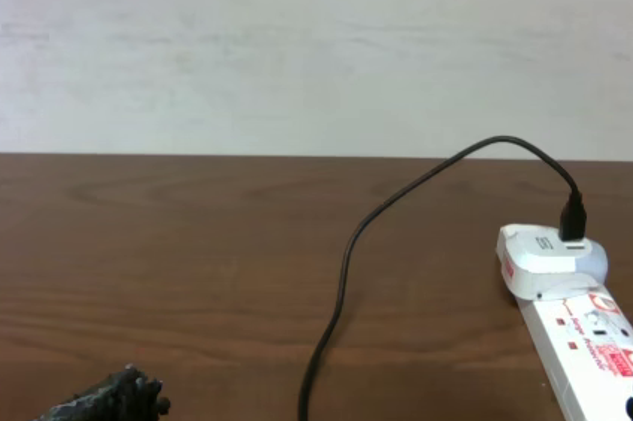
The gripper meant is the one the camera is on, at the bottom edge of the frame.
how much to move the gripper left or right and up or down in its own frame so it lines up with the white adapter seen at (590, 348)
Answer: 12.8 cm right, 11.7 cm down.
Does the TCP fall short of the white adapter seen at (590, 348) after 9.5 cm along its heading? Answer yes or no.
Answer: Yes.
